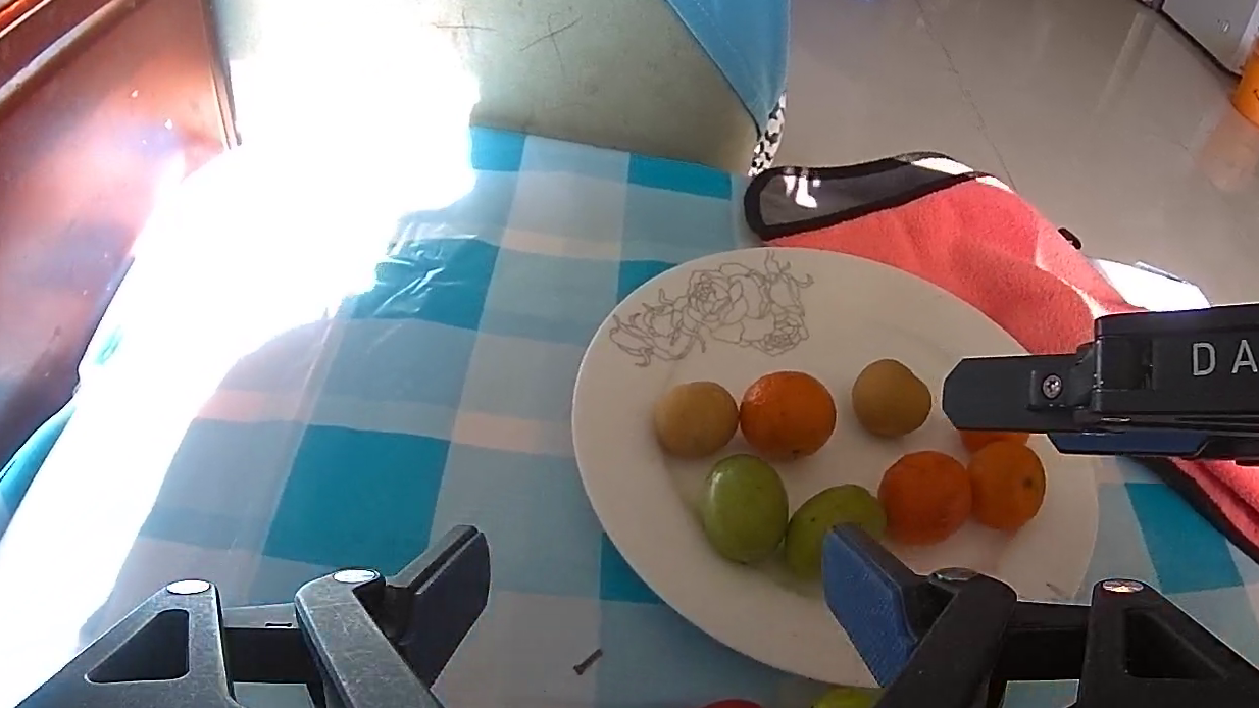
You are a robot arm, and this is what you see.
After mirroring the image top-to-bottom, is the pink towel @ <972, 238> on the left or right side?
right
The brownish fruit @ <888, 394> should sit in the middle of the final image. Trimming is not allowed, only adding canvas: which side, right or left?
right
